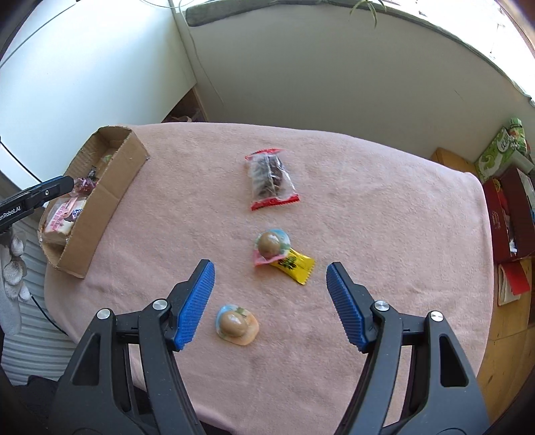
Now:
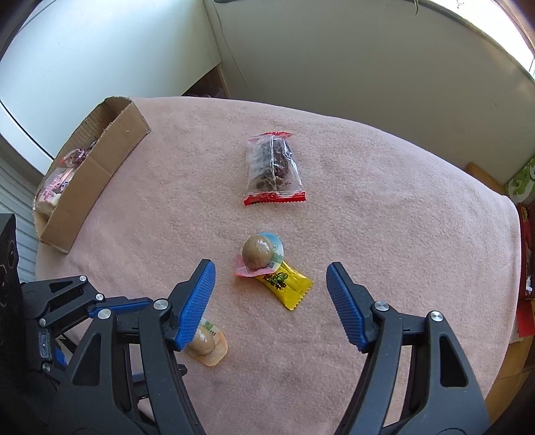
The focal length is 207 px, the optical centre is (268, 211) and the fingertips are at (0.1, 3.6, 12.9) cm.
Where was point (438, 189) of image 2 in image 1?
[403, 177]
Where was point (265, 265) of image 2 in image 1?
[278, 253]
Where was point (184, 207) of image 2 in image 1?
[199, 219]
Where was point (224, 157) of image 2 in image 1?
[226, 174]
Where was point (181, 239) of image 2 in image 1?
[202, 245]
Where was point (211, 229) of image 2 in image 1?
[227, 233]
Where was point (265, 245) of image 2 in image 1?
[275, 238]
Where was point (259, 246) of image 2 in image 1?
[270, 239]
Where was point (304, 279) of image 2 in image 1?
[308, 259]
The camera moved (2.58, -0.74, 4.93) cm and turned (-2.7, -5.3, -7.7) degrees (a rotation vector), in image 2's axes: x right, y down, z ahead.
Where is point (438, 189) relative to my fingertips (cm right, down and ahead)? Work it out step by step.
In image 1: (403, 177)
Lens distortion: too large to triangulate
Depth by eye ≈ 16.4 cm
Right of the camera ≈ 18.2 cm
Down from the camera ≈ -2.3 cm
Offset = (right, down, depth) − fingertips = (18.2, -2.3, 16.4) − (0.1, 3.6, 12.9) = (18.1, -5.9, 3.5) cm
Between the fingers? no
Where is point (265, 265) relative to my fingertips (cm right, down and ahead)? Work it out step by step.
In image 1: (278, 253)
Lens distortion: small
Without the rotation = (278, 253) rotated by (2.7, 5.3, 7.7) degrees = (292, 245)
Parallax in x = 292 − 265 = 27 px
Pixels from centre = 292 − 268 = 24 px
Depth = (focal length × move right − pixels from centre × move ahead) ÷ parallax = (207 × 2.58 − 24 × 4.93) ÷ 27 = (534.06 − 118.32) ÷ 27 = 415.74 ÷ 27 = 15.4 cm
Right of the camera = (x − centre x) × depth ÷ focal length = (265 − 268) × 15.4 ÷ 207 = -0.2 cm
Down from the camera = (y − centre y) × depth ÷ focal length = (265 − 211) × 15.4 ÷ 207 = 4.0 cm
Offset = (right, down, depth) − fingertips = (-0.2, 4.0, 15.4) − (0.1, 3.6, 12.9) = (-0.3, 0.4, 2.5) cm
Between the fingers? no
